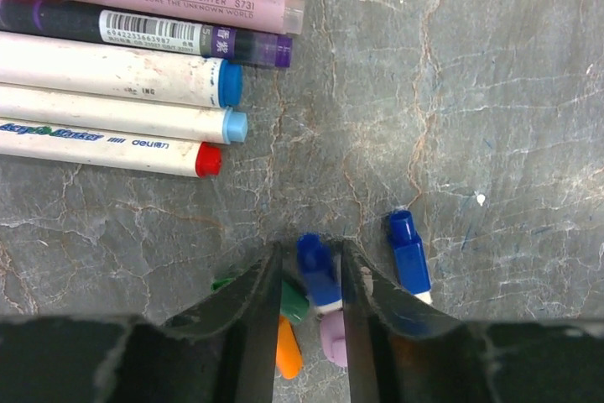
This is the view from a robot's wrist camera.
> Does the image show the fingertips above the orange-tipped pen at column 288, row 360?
yes
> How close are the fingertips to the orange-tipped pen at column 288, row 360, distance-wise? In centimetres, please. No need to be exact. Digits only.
6
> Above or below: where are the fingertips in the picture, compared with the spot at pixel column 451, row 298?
above
